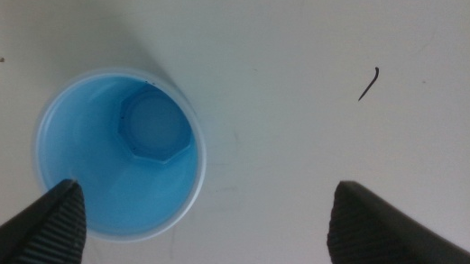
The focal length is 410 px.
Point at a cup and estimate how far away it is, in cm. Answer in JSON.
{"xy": [118, 151], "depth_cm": 23.7}
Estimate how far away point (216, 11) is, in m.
0.233
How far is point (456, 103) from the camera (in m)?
0.220
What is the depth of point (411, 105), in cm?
22.3
